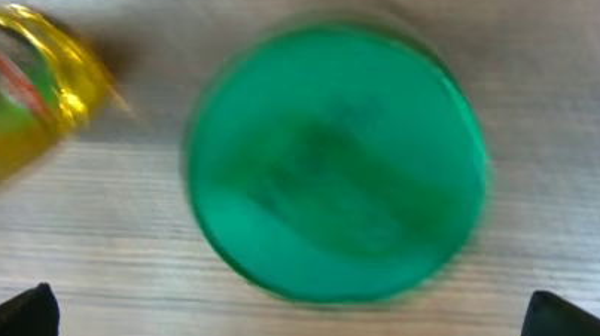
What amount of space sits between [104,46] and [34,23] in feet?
0.085

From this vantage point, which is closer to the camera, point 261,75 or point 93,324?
point 261,75

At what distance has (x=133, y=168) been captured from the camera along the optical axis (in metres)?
0.206

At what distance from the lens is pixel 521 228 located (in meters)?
0.192

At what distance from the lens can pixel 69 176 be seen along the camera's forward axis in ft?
0.695

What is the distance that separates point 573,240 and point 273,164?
0.144m

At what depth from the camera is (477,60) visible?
16.9 centimetres

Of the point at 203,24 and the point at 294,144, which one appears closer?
the point at 294,144

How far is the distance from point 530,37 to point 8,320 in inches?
6.58

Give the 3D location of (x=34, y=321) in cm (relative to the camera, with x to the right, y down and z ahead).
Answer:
(-4.8, 2.8, 8.8)

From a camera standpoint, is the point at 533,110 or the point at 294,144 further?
the point at 533,110

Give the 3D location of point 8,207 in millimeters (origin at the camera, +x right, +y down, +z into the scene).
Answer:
(-137, 18, 224)

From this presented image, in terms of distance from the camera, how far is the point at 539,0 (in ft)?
0.519

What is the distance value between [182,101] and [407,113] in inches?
4.60

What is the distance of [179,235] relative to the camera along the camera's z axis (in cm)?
21.6

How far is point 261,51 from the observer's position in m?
0.096

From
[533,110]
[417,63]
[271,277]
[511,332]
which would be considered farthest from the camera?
[511,332]

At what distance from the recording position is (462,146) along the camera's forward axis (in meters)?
0.098

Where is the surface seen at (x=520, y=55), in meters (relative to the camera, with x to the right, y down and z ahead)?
(0.076, -0.039, 0.166)

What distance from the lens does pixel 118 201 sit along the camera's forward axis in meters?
0.213

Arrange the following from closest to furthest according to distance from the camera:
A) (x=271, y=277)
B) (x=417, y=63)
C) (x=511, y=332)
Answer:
(x=417, y=63)
(x=271, y=277)
(x=511, y=332)

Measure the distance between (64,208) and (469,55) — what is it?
184mm
